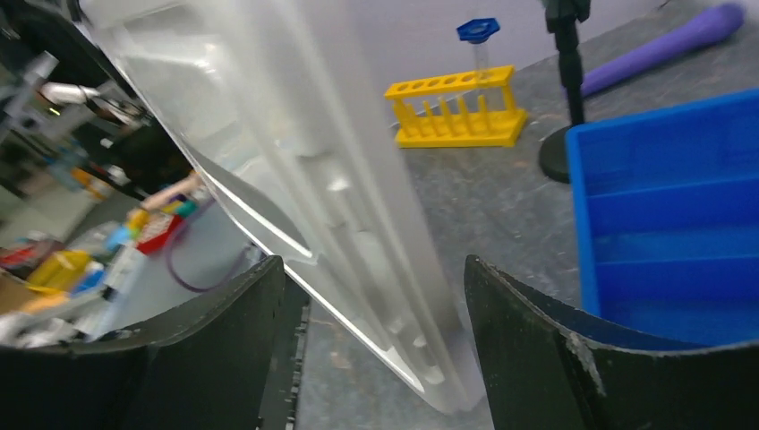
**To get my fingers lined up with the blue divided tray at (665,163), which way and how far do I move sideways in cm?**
Right: 31.4 cm

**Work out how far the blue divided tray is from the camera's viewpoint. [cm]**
Approximately 41.6 cm

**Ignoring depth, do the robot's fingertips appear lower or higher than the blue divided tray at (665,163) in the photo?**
Lower

